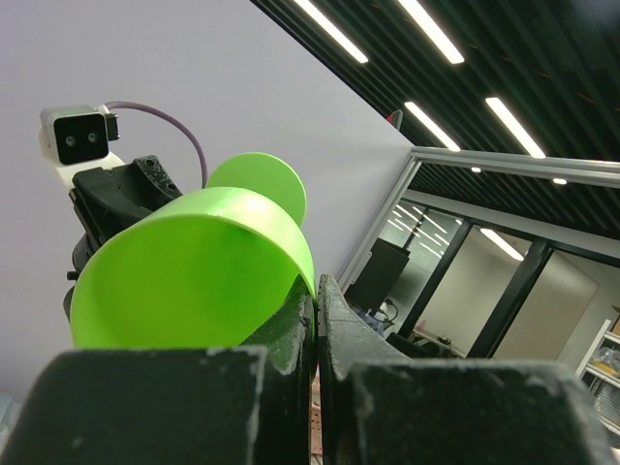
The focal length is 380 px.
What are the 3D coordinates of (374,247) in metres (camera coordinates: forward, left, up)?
(1.197, -0.188, -0.045)

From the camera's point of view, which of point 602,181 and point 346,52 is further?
point 346,52

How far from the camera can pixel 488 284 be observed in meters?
4.360

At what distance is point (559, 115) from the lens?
2436mm

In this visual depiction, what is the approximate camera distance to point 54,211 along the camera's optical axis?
69.8 cm

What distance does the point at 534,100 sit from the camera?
249.4cm

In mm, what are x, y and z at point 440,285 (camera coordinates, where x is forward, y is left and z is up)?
(4721, -1567, -651)

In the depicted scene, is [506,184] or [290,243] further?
[506,184]

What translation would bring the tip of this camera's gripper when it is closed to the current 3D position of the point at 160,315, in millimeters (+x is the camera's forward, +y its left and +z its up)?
(14, 68, -16)

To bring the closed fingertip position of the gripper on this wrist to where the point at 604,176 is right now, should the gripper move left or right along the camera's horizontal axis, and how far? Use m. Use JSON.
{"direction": "right", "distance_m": 0.466}

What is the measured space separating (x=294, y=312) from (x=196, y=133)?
2.421 ft

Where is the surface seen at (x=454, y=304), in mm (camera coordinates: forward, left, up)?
(4510, -1673, -855)

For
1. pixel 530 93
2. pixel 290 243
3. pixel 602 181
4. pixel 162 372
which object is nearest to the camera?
pixel 162 372

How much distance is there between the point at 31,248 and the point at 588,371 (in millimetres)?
4288

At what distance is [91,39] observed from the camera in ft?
2.144

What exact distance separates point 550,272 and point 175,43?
4.432 metres

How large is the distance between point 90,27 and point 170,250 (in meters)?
0.686

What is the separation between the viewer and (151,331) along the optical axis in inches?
6.15

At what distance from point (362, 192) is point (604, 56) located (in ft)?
5.687

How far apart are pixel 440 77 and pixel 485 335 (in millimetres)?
2835

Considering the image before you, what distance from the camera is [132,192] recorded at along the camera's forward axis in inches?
12.76

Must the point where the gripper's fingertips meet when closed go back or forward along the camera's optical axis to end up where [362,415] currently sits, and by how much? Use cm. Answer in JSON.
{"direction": "back", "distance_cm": 11.7}

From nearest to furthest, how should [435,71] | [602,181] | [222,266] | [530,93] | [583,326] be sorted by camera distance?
1. [222,266]
2. [602,181]
3. [530,93]
4. [435,71]
5. [583,326]

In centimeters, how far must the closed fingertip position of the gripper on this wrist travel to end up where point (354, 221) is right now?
86.0

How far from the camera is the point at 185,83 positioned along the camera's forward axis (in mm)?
730

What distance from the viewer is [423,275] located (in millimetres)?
4865

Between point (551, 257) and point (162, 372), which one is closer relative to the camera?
point (162, 372)
